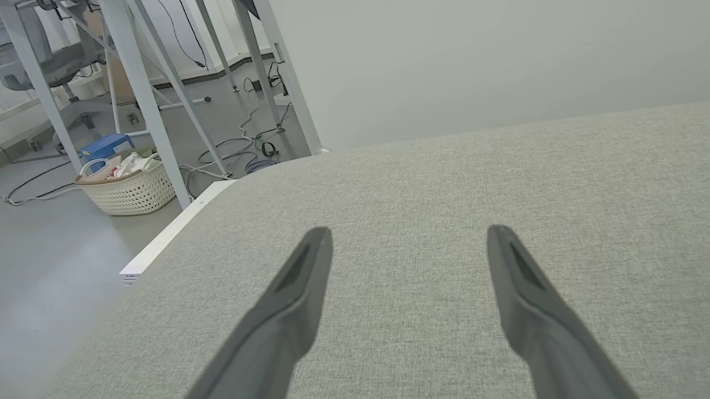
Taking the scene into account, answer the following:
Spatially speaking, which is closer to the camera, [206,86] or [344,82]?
[344,82]

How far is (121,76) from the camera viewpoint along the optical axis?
2.359m

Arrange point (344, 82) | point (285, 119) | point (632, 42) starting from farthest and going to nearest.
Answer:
1. point (285, 119)
2. point (344, 82)
3. point (632, 42)

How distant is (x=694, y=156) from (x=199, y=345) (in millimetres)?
405

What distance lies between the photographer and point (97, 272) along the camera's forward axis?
1318 mm

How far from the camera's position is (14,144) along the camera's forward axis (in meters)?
2.746

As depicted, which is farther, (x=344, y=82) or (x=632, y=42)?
(x=344, y=82)

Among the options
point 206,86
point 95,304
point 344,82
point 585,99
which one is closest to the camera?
point 585,99

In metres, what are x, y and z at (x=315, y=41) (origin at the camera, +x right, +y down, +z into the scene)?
(-0.066, -0.276, 0.700)

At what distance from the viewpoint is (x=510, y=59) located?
0.611m

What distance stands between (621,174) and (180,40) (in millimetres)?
2728

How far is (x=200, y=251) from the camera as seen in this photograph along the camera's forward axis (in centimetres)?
39.4

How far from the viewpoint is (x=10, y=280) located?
4.838 ft

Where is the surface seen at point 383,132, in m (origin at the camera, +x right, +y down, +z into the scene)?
(0.057, -0.132, 0.766)

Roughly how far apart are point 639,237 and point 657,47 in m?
0.464

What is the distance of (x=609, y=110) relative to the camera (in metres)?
0.603

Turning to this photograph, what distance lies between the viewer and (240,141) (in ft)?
5.959

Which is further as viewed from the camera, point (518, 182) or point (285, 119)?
point (285, 119)

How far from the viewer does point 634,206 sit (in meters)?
0.260

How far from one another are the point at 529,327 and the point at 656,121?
39.9cm

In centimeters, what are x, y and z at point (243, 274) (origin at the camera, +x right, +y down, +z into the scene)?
(-9.2, 6.2, 33.7)

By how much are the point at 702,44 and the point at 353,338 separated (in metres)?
0.645

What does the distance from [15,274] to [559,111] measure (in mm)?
1847
